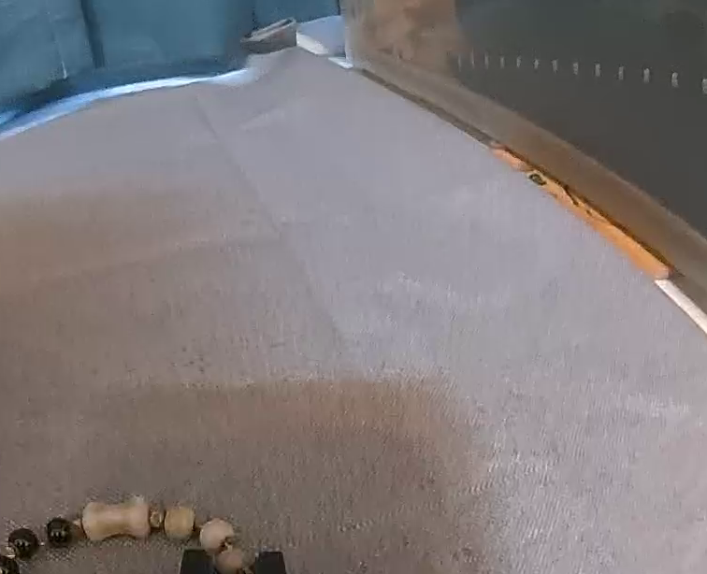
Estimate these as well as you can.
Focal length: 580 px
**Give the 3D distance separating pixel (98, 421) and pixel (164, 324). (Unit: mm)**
50 mm

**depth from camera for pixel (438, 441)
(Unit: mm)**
159 mm

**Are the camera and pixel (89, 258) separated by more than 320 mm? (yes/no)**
No

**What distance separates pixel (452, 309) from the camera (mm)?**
212 mm

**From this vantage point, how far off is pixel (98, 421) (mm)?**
158 mm

